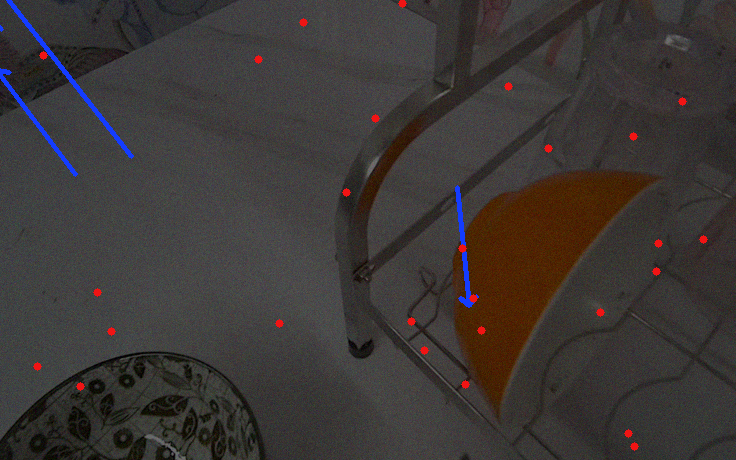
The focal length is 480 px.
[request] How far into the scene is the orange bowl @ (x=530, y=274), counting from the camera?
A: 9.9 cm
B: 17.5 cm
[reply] B
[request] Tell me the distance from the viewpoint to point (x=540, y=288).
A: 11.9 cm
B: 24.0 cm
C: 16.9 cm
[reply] C
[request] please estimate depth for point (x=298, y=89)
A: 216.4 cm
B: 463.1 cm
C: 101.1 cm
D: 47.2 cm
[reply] D
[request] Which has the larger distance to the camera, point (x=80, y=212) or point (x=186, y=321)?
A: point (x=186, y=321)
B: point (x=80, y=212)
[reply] B
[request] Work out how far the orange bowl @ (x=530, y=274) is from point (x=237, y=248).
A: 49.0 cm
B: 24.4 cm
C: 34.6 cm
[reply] B
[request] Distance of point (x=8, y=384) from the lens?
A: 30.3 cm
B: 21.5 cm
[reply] A
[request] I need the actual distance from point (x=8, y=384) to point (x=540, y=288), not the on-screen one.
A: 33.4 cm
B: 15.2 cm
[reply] A
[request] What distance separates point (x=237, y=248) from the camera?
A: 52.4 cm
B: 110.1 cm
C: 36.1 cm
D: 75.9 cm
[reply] C
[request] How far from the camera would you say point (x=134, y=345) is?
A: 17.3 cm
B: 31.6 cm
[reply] B
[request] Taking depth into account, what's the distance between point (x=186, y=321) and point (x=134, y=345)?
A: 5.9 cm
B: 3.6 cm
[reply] B
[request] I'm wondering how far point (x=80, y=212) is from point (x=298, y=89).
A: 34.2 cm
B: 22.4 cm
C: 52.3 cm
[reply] B
